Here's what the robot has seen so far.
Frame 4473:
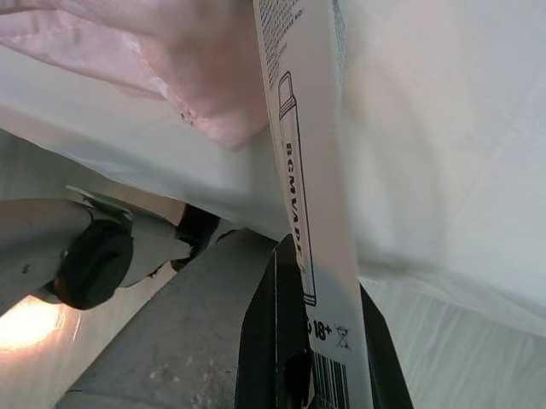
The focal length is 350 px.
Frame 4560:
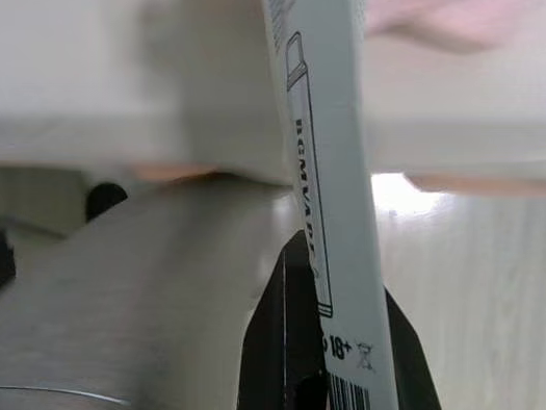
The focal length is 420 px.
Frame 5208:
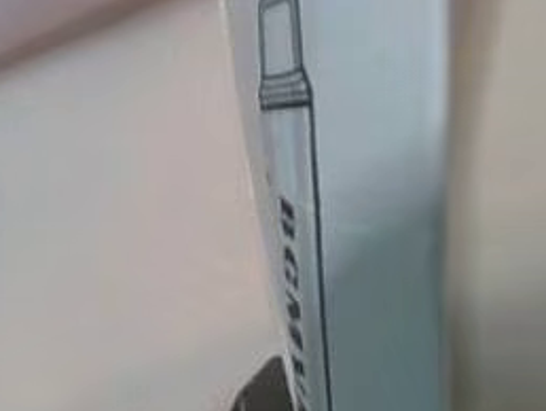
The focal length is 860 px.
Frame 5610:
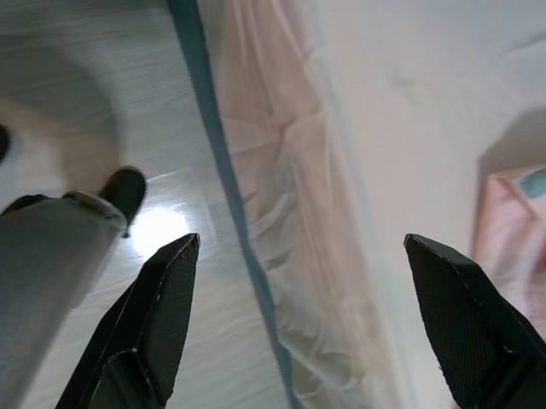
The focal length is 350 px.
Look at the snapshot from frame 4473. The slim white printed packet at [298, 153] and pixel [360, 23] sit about 0.097 m from each other.
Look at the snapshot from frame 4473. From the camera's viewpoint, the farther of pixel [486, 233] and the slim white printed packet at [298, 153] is pixel [486, 233].
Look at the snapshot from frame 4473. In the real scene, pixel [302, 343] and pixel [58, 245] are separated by 0.307 m, point to point.
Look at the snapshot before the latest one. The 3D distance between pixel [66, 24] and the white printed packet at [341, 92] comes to 0.146 m.
